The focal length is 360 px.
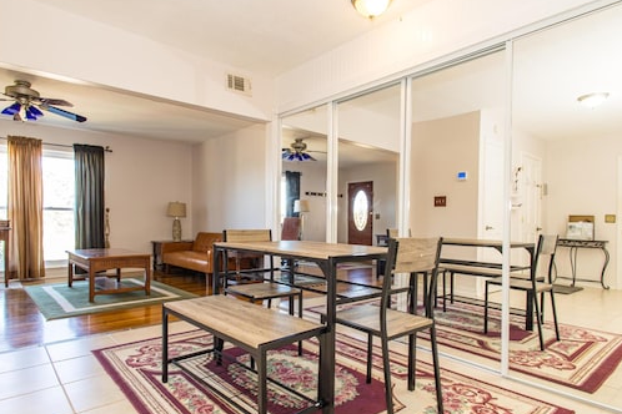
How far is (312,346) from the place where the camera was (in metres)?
2.83

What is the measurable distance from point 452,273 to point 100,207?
239 inches

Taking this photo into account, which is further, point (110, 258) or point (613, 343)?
point (110, 258)

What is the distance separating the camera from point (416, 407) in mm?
1893

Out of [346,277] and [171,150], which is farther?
[171,150]

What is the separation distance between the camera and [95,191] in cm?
658

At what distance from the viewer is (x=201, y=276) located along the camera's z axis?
6.16m

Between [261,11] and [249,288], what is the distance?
2.26m

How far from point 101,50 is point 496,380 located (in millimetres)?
4018

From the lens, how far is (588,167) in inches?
122

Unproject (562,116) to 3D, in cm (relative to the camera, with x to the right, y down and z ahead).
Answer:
(238, -85, 346)

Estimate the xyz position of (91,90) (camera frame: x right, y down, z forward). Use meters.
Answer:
(-2.66, -1.41, 4.50)

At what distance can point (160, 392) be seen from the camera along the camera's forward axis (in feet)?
6.71

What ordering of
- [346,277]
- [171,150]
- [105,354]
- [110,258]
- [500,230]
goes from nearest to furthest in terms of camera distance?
[105,354] → [500,230] → [110,258] → [346,277] → [171,150]

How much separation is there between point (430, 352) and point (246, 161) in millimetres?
4254

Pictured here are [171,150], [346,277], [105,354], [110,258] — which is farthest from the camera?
[171,150]

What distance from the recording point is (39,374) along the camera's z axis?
2.28m

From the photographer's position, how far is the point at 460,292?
4079 millimetres

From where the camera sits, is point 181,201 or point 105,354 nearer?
point 105,354

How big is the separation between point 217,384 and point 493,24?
2952mm

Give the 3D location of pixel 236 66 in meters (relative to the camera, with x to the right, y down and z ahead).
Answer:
(-0.83, -1.56, 4.14)

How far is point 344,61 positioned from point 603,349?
334 centimetres

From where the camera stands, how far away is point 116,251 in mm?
5235
